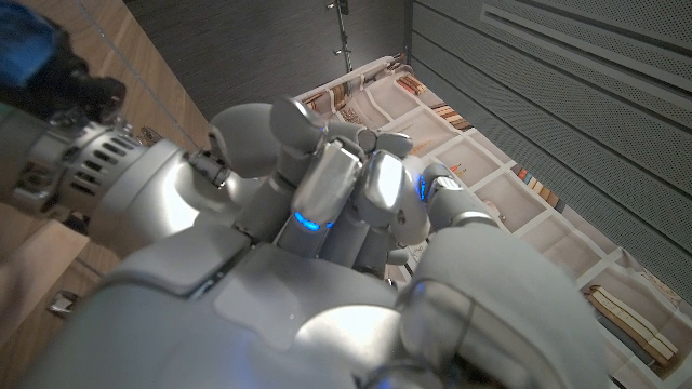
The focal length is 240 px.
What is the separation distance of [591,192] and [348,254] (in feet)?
5.540

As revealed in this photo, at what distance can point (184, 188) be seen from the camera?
0.130 metres

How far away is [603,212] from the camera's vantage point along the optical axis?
122.0 centimetres

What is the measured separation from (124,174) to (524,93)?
175.9 centimetres

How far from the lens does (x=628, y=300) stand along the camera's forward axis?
54.7cm

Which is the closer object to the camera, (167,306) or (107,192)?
(167,306)

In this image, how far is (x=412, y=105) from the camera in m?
0.990

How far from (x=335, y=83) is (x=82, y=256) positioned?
3.501 feet

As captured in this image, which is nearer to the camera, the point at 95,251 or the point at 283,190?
the point at 283,190

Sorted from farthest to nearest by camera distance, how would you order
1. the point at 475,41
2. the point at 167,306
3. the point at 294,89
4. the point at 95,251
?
the point at 294,89, the point at 475,41, the point at 95,251, the point at 167,306

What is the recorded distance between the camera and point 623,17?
0.914 m

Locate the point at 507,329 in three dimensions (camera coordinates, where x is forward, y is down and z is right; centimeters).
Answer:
(4.6, 2.2, 3.0)

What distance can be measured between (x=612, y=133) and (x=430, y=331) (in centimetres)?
157.0

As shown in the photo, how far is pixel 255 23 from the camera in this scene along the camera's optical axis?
1618mm

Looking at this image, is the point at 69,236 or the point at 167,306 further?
the point at 69,236

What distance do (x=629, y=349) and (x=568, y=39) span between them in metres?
1.206

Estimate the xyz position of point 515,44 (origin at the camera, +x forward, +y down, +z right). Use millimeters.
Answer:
(1320, -802, 904)

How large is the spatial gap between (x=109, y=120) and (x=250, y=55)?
195.5cm

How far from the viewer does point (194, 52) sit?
1565 millimetres

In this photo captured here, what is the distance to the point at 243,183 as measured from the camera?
0.155 meters

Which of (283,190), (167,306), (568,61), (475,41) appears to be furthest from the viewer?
(475,41)

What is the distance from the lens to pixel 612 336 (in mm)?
520

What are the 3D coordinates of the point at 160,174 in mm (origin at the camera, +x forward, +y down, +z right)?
(122, -13, -97)
